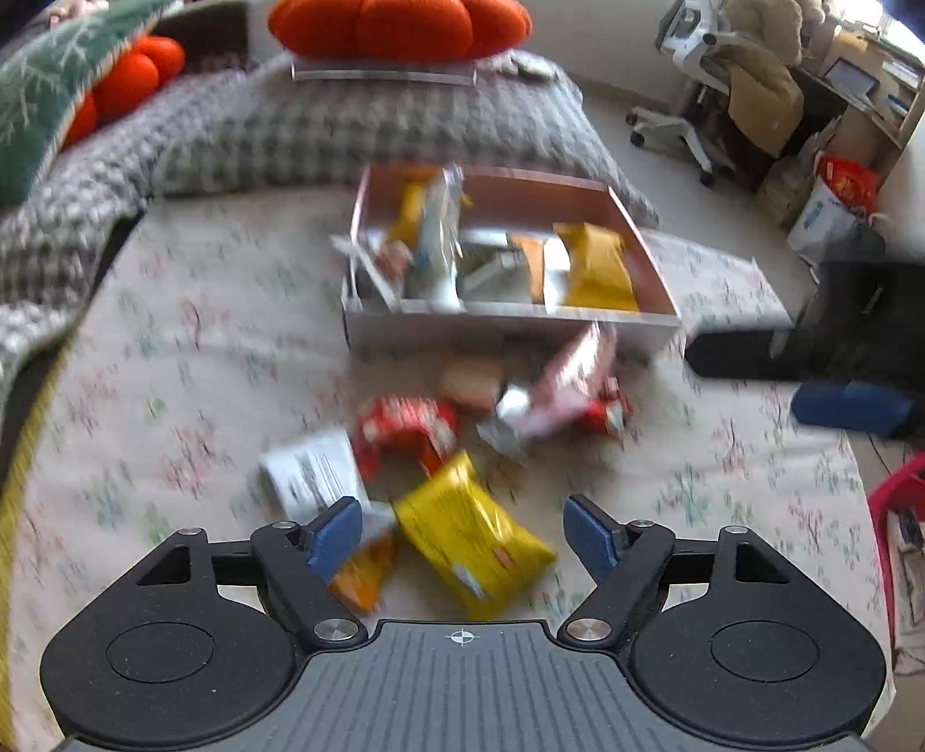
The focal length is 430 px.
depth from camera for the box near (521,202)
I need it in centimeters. 39.5
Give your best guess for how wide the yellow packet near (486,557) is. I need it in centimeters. 4.6
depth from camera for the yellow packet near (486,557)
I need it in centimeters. 20.3
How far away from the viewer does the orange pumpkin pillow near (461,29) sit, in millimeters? 360
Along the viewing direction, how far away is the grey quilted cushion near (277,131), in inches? 13.9
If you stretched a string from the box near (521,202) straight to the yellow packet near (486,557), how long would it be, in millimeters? 337
